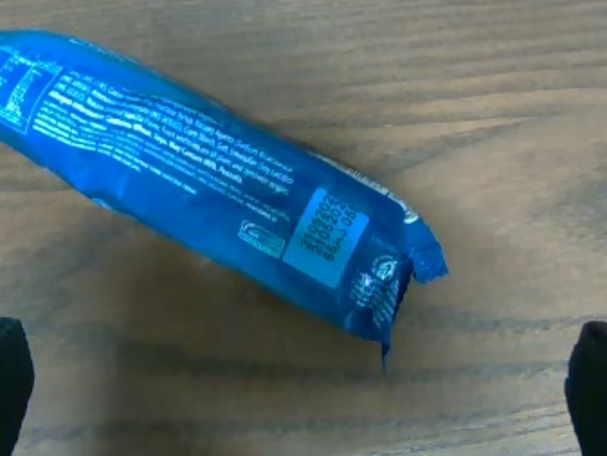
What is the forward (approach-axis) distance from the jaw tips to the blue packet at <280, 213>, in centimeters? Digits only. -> 7.0
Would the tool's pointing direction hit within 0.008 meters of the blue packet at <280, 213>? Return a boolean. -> False
